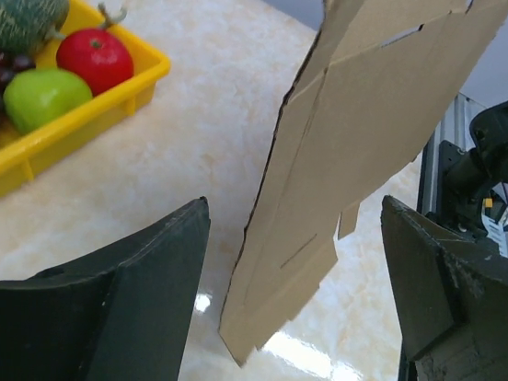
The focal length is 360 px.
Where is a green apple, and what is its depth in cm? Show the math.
Location: (41, 95)
Endpoints: (32, 70), (56, 117)
Span in pixels = √((56 − 32)² + (117 − 70)²) = 53 px
Physical span ≈ 4.9 cm
Depth = focal length × physical span / span in pixels = 360 × 4.9 / 53 = 33.3 cm
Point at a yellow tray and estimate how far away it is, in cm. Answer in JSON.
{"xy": [19, 157], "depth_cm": 28.4}
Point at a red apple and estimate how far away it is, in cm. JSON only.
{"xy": [90, 53], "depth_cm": 36.5}
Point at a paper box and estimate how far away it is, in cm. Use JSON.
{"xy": [398, 47], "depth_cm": 17.8}
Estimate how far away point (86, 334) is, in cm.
6.5
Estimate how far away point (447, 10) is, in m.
0.203
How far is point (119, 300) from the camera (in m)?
0.076
